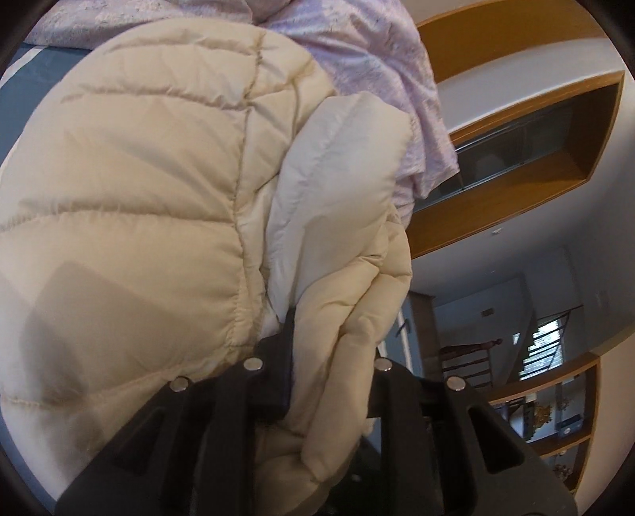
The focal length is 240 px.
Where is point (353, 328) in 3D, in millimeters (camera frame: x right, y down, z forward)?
(13, 26, 86)

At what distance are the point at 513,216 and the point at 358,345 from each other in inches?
64.25

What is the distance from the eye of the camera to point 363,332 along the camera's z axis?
0.085 meters

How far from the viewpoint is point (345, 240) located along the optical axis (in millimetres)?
98

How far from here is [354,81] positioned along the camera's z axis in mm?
276

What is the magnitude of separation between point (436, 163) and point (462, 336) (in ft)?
13.443

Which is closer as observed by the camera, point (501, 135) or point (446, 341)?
point (501, 135)

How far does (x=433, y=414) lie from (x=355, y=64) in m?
0.372

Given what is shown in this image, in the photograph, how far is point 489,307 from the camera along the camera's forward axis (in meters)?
3.352

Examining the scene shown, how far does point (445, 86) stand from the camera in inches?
16.38

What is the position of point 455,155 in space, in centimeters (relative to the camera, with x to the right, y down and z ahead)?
(37.6, -27.8, 53.8)

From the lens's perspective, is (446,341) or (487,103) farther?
(446,341)

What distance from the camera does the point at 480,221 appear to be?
1.264 meters

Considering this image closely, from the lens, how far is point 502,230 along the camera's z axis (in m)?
1.300

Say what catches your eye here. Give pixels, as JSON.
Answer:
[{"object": "cream quilted puffer jacket", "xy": [151, 167]}]

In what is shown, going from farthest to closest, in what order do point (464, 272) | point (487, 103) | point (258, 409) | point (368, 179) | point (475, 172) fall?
point (464, 272) > point (475, 172) > point (487, 103) > point (368, 179) > point (258, 409)

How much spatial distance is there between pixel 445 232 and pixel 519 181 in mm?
654

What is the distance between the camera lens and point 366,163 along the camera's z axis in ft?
0.305
